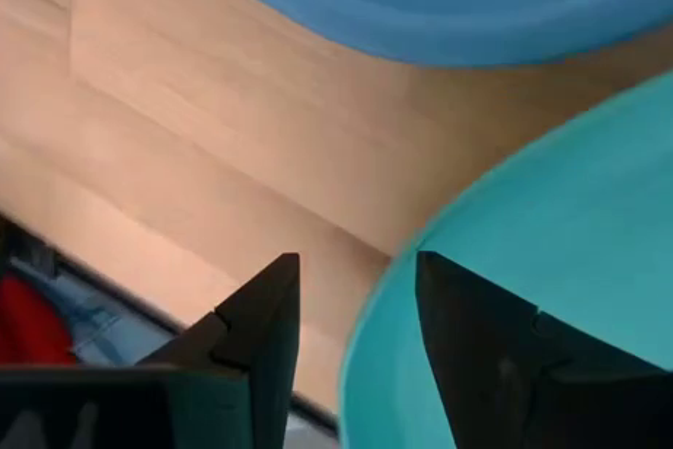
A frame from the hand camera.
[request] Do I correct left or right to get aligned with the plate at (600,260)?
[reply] Right.
